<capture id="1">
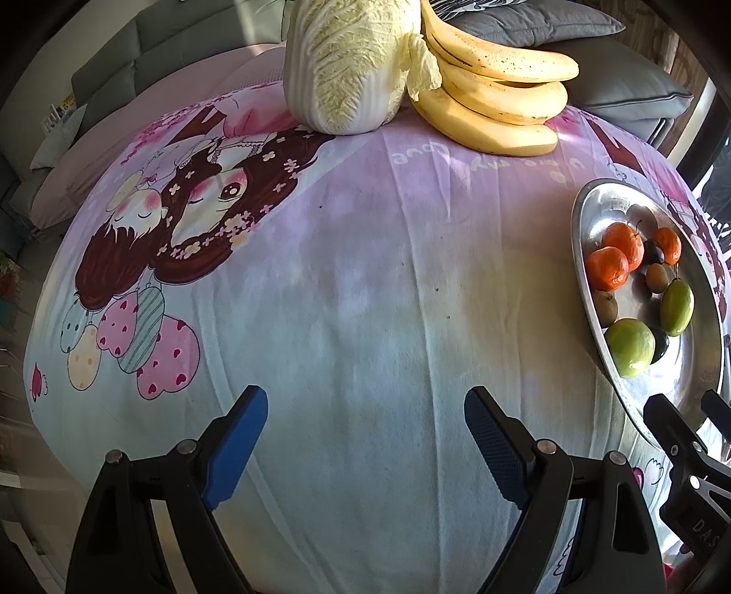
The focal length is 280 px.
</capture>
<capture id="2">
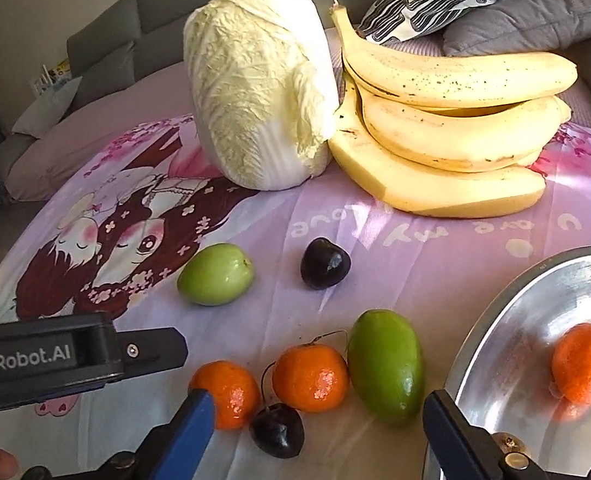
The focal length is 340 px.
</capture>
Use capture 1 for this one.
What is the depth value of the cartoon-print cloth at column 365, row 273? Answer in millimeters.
172 mm
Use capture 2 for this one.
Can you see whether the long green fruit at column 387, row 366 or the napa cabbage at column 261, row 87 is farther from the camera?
The napa cabbage
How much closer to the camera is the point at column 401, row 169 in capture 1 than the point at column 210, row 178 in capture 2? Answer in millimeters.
137 mm
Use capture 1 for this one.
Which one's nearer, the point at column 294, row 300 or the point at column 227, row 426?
The point at column 227, row 426
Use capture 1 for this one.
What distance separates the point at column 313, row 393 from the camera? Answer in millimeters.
148 mm
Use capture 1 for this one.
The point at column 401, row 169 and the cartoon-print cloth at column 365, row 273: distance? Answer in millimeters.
99 mm
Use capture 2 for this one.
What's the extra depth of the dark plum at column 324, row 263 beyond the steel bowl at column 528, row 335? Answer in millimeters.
56 mm
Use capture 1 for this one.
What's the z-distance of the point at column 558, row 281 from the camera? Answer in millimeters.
159 mm
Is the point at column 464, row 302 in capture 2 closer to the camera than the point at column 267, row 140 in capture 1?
Yes
